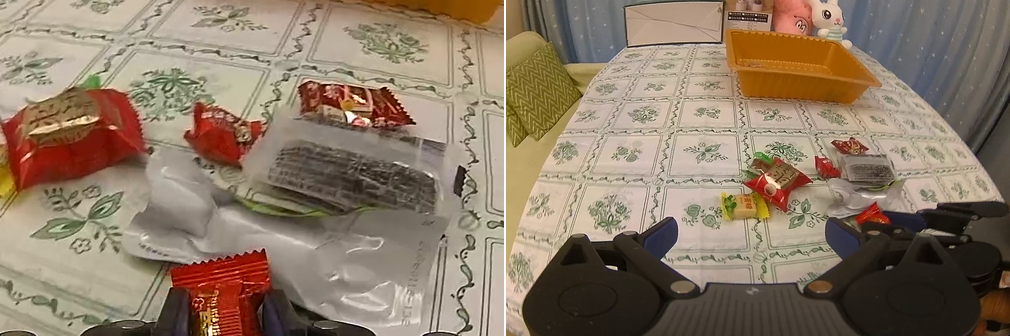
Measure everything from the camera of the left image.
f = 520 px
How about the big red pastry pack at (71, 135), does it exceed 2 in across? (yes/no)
no
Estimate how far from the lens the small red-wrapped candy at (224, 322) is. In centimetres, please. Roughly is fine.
13 cm
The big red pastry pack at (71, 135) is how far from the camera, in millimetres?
212 mm
